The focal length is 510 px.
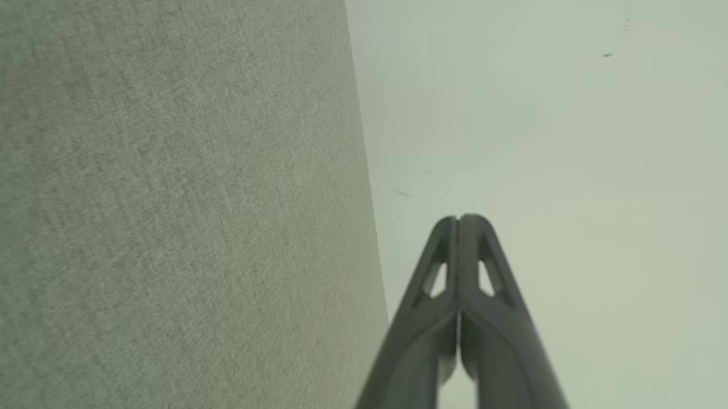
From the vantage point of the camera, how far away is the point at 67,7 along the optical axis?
0.182 m

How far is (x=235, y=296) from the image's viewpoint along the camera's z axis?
27.8 cm

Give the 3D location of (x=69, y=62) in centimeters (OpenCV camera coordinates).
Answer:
(-9.5, -4.6, 18.2)

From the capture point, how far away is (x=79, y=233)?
0.609 feet

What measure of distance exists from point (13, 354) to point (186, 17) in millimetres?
154

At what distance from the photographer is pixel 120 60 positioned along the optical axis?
204 millimetres

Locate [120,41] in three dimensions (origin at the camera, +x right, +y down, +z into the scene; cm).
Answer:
(-8.9, -6.0, 20.5)

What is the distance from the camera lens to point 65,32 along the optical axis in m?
0.181

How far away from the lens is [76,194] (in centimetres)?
18.4

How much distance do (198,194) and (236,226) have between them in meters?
0.035

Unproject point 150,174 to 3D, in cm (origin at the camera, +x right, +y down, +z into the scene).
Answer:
(-8.4, -1.2, 22.0)

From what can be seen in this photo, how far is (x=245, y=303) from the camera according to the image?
287 millimetres

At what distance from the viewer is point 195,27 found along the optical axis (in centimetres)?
24.9

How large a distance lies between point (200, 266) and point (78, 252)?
0.230ft

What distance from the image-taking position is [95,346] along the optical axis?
191 mm
